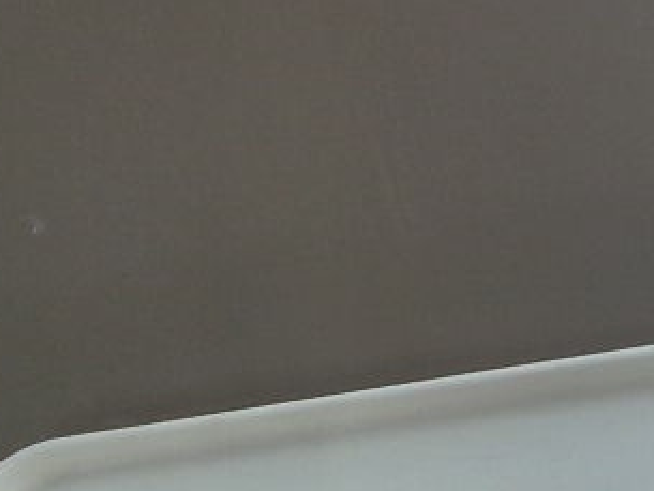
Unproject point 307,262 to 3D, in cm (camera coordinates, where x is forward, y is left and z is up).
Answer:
(31.7, 0.6, -0.5)

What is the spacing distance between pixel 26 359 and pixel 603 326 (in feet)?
0.581

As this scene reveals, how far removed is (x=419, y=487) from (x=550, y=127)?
11.9 centimetres

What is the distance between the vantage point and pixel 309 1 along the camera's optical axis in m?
0.340

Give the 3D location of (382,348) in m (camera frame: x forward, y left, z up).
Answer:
(0.306, -0.017, -0.031)

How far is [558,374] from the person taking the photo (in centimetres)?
28.9

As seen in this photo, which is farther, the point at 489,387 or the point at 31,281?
the point at 31,281

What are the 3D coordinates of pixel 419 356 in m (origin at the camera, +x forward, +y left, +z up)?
(0.304, -0.028, -0.034)

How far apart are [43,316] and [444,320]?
0.125 meters

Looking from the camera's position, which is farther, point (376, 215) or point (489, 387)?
point (376, 215)

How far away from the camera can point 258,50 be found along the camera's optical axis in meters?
0.338

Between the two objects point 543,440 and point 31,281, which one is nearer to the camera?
point 543,440

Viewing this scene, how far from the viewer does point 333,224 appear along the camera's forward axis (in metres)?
0.319

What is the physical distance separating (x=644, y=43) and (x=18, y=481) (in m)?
0.235

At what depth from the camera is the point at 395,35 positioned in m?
0.332

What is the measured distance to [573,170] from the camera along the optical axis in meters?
0.311

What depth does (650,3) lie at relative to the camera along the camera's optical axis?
321 millimetres

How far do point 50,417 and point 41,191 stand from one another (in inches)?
2.86

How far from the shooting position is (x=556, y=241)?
0.306 m

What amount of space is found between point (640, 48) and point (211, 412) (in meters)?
0.179

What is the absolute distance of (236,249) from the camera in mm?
321
